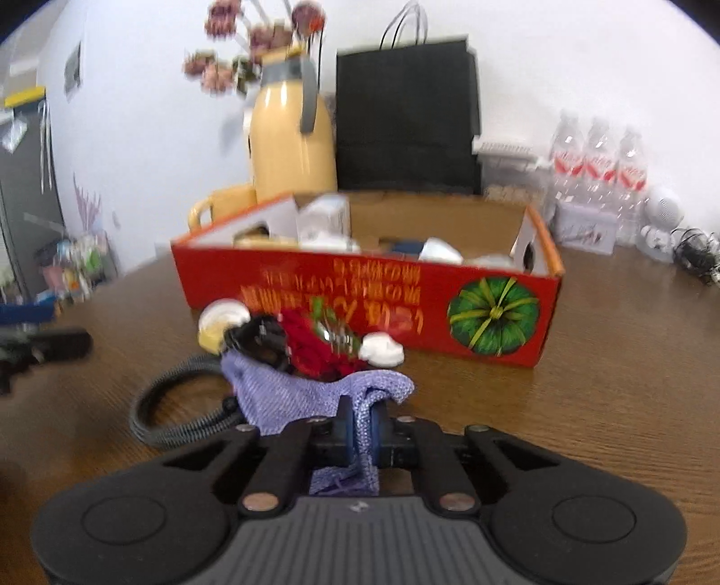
Which is nearer to the camera, would you say: the spot at 452,129 or the spot at 341,136?
Answer:
The spot at 452,129.
Which is nearer to the camera, would you say: the spot at 448,191 or the spot at 456,370?
Answer:
The spot at 456,370.
Which is nearer to the camera, would you say: the spot at 437,99 or the spot at 549,278?
Answer:
The spot at 549,278.
What's the camera's distance to the spot at 476,73?
Answer:
About 16.7 inches.
How far do you reckon the spot at 476,73 is from the spot at 341,136?
Answer:
About 10.8 inches.
